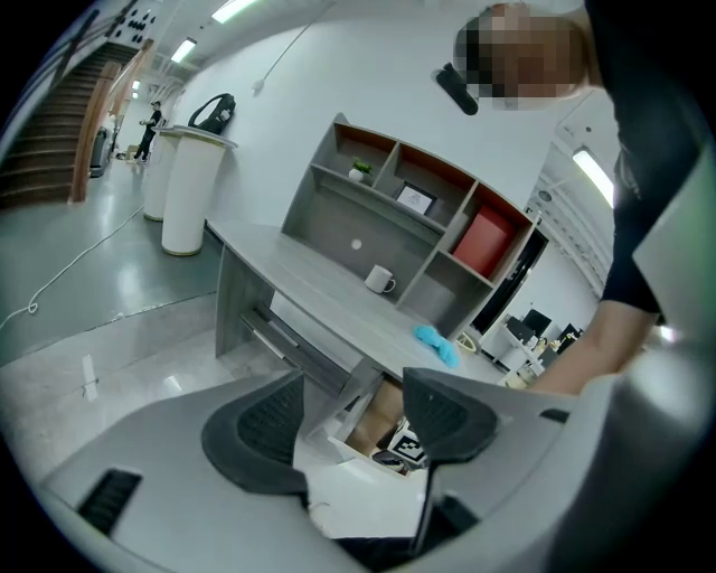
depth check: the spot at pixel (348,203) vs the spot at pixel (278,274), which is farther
spot at pixel (348,203)

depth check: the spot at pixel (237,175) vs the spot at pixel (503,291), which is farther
spot at pixel (503,291)

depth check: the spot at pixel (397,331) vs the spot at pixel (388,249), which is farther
spot at pixel (388,249)

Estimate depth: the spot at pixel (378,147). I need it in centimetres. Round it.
61

